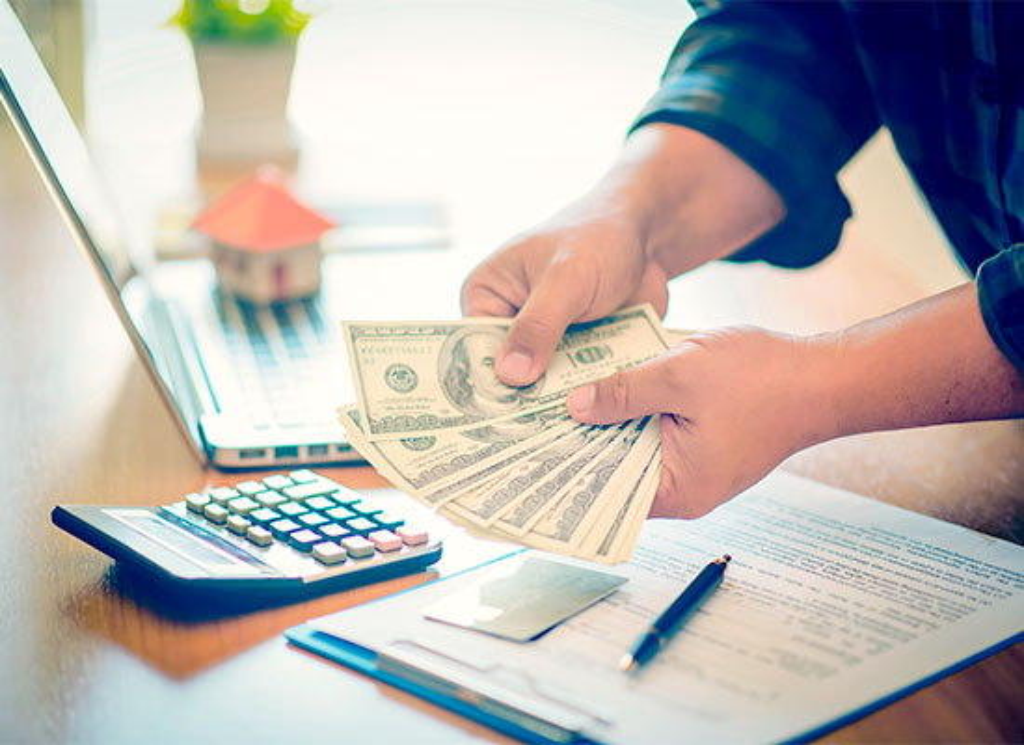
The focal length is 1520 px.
* **larger by longest dimension, the hundred dollar bill located at x=468, y=373 vs the plant pot:** the hundred dollar bill
* **estimated width of the plant pot:** 3.0 inches
* **the miniature house model_width:** 3.3 inches
* **closer to viewer the hundred dollar bill located at x=468, y=373 vs the calculator:** the calculator
